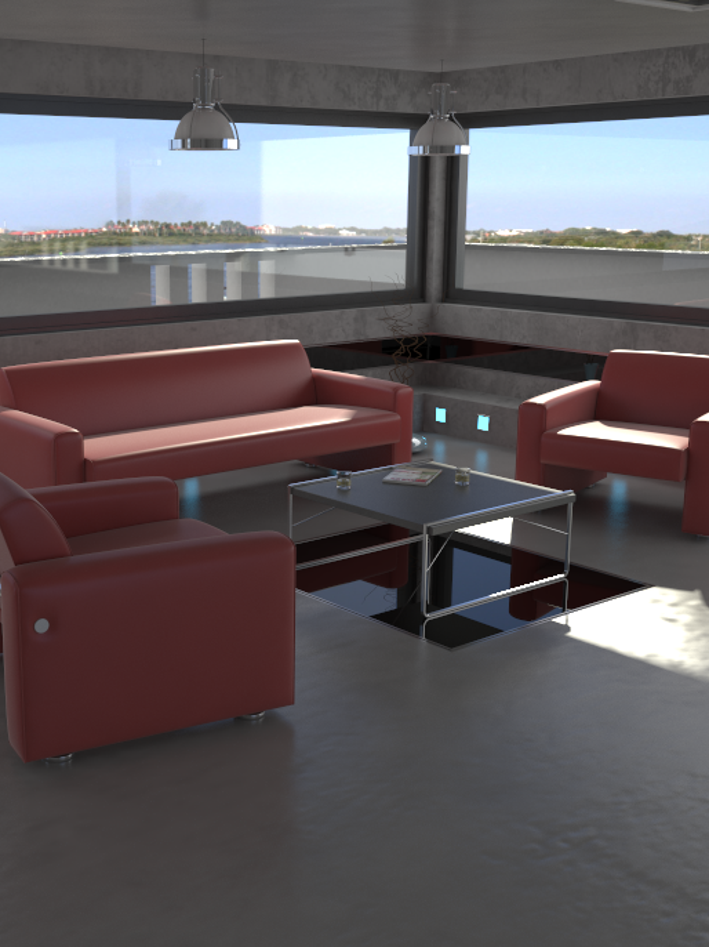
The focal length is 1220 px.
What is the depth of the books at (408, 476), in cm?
628.6
